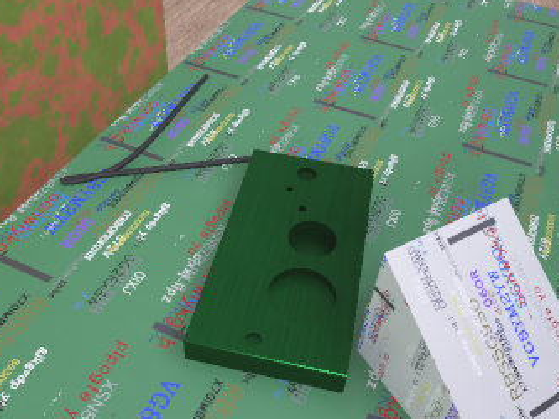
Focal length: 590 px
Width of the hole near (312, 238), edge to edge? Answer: approx. 4 cm
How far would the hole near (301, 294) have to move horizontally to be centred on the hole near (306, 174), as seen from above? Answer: approx. 13 cm
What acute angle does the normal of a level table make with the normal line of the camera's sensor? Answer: approx. 45 degrees
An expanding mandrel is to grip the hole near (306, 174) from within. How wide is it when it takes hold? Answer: approx. 2 cm
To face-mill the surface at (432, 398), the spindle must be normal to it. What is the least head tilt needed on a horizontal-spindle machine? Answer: approx. 0 degrees
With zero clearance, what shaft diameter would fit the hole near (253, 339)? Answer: approx. 1 cm
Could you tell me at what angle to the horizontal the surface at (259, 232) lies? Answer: approx. 0 degrees
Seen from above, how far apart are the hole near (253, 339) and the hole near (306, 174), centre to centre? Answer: approx. 18 cm
